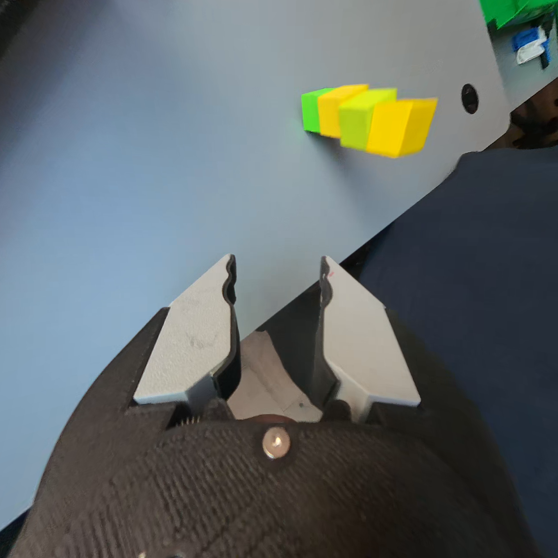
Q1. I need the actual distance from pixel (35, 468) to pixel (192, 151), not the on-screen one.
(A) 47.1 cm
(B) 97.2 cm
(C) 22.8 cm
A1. (C)

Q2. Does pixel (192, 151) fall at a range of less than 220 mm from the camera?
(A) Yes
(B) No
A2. (A)

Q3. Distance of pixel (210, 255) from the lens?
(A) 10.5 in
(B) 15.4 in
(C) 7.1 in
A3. (C)

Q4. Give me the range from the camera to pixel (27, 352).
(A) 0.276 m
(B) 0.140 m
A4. (B)

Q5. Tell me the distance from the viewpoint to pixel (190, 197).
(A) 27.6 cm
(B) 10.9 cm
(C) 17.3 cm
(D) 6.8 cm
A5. (C)

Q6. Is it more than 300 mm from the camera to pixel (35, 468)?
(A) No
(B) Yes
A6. (A)

